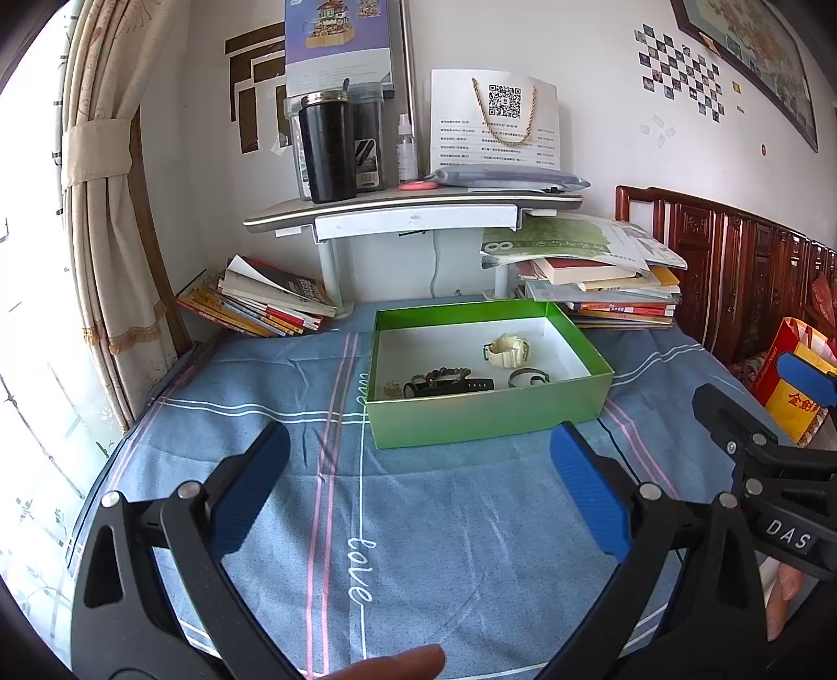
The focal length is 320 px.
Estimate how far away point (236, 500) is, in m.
0.07
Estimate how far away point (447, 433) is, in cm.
33.4
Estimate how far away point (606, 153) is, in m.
0.57
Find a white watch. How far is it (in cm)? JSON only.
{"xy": [510, 350], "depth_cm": 42.9}
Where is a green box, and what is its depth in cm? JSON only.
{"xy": [414, 338], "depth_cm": 50.1}
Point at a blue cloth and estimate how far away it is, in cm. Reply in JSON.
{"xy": [466, 546], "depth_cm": 23.4}
